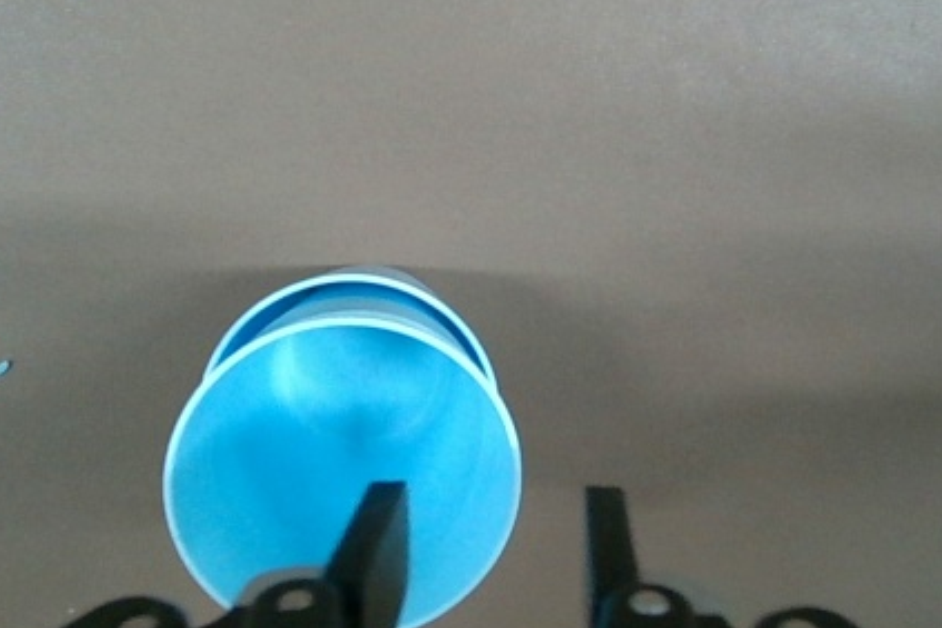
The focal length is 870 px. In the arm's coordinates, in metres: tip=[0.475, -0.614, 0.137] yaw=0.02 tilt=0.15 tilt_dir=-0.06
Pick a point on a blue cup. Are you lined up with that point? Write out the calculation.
Blue cup: at (350, 384)
Spot straight below the gripper: (471, 446)
Offset right in the image ≈ -0.036 m
Offset up in the image ≈ 0.002 m
Image right, in the arm's axes = (cos(yaw), sin(yaw)) = (cos(0.02), sin(0.02)) = (1.000, 0.020)
Image up, in the arm's axes = (-sin(yaw), cos(yaw)) = (-0.020, 1.000)
Move = offset right × image right + offset up × image up = -0.036 × (1.000, 0.020) + 0.002 × (-0.020, 1.000) = (-0.036, 0.001) m
Target = tip + move = (0.475, -0.614) + (-0.036, 0.001) = (0.439, -0.613) m
Distance to move = √((-0.036)² + 0.001²) = 0.036 m
Lined up (within 0.02 m)? 0.036 ≥ 0.02, so no
